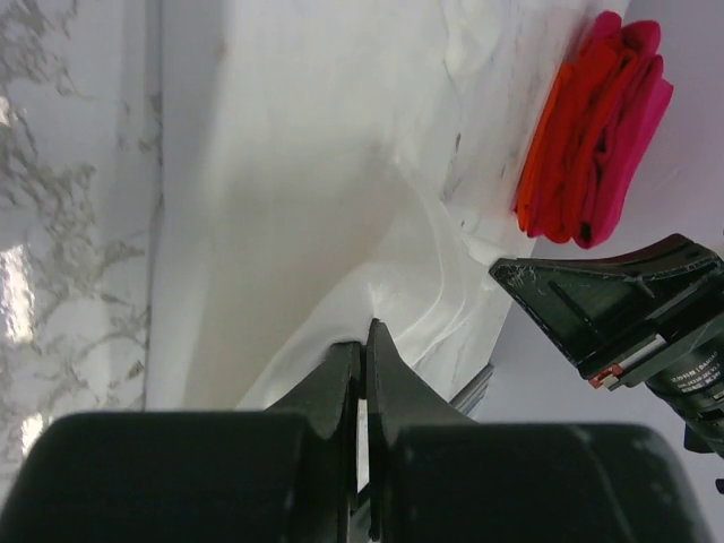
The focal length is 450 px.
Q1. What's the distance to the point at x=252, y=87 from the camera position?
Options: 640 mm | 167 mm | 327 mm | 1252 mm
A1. 167 mm

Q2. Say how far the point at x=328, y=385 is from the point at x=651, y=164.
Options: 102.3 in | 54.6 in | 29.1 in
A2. 29.1 in

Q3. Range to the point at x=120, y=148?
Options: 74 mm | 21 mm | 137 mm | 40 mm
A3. 137 mm

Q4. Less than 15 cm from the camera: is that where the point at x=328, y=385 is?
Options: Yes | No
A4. Yes

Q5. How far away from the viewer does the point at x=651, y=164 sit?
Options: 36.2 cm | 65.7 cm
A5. 65.7 cm

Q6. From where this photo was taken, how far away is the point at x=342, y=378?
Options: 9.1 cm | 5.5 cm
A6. 9.1 cm

